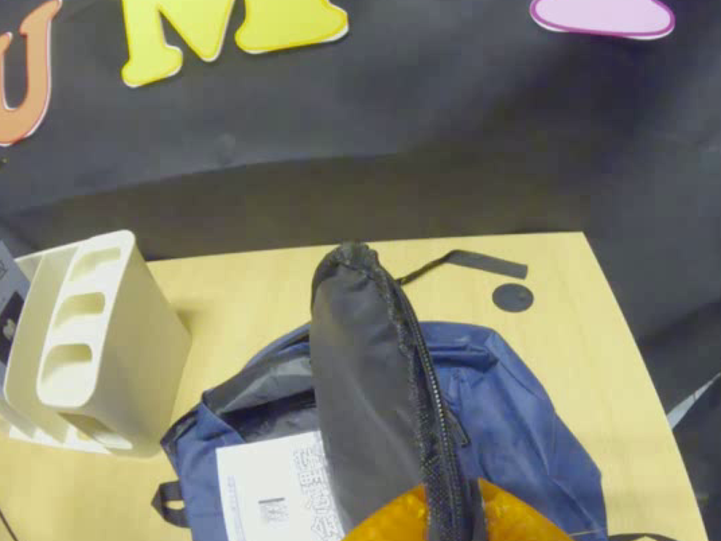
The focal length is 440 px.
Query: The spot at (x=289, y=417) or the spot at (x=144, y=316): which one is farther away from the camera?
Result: The spot at (x=144, y=316).
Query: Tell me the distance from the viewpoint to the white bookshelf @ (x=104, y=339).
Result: 42 cm.
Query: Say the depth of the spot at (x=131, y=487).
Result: 45 cm.
